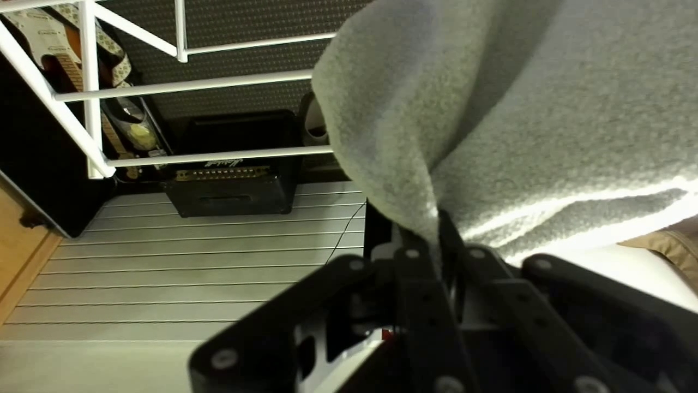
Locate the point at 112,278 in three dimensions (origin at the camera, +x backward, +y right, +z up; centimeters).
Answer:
(-157.5, -94.1, -31.9)

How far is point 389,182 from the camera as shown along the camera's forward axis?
0.469ft

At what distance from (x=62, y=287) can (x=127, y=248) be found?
267 millimetres

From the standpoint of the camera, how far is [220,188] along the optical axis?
58.60 inches

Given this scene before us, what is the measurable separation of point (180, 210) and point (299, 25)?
0.847 metres

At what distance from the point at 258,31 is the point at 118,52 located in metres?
0.512

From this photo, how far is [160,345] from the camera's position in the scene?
4.504ft

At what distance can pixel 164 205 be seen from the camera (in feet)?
5.880

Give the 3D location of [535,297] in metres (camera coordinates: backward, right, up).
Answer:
(-0.098, 0.045, -0.024)

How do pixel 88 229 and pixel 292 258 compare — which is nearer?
pixel 292 258

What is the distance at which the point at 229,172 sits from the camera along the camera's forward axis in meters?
1.480

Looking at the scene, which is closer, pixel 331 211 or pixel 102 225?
pixel 331 211

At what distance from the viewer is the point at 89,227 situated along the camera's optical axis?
179.1cm

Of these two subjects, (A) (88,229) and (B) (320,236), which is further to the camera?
(A) (88,229)

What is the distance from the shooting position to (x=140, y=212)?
179.2 cm

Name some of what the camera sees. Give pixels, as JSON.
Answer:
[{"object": "jersey", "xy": [589, 108]}]

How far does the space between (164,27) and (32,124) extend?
67.9 centimetres

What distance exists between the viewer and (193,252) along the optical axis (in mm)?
1579
